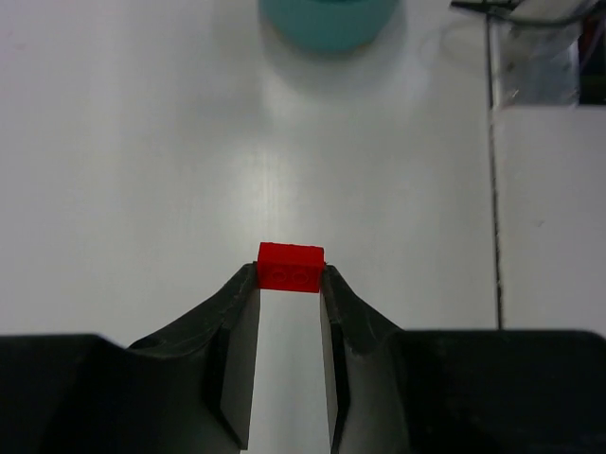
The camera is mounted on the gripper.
**depth check: moving the small red lego at x=292, y=266 to the metal mounting plate at x=543, y=57, does it go closer to the camera or farther from it?
A: farther
B: closer**
A: farther

**Looking at the frame, which way is the metal mounting plate at x=543, y=57 from the small red lego at x=292, y=266, up or down?
A: down
B: up**
B: up

**Keeping the small red lego at x=292, y=266 where it is, which way must the metal mounting plate at x=543, y=57 be moved to reach it, right or left?
A: left
B: right**
A: left

**Given a maximum jaw aperture of 6 cm, is the small red lego at x=292, y=266 too wide to be grasped between the jaws?
A: No
B: Yes**
A: No

